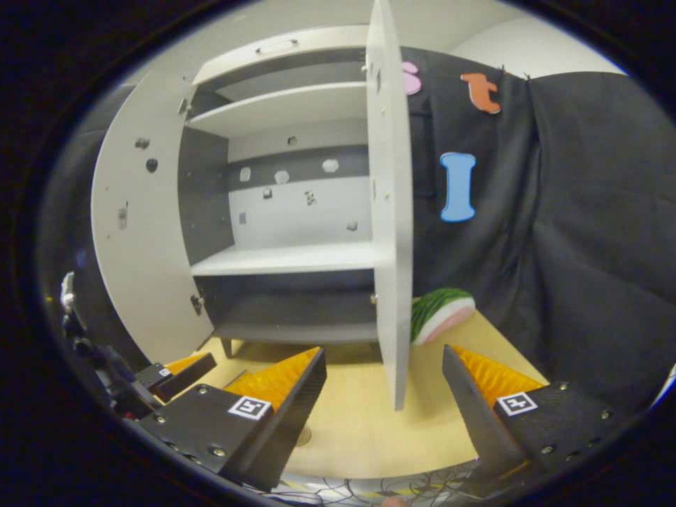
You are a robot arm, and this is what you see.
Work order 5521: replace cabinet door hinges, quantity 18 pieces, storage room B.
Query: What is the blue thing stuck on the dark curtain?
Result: A letter I
Query: What is the distance between the spot at 370,308 and the toy watermelon slice near 440,313, measured point to point?
Result: About 8.3 inches apart.
Query: Find the depth of the toy watermelon slice near 440,313.
Result: Maybe 23.3 inches.
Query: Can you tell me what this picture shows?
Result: A fisheye view of a white cabinet with its doors open on a light wooden surface, with black and orange gripper fingers in front and colourful letters on a dark curtain behind.
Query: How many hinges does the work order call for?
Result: 18 pieces
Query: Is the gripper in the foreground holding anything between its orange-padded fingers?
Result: No, it's holding nothing
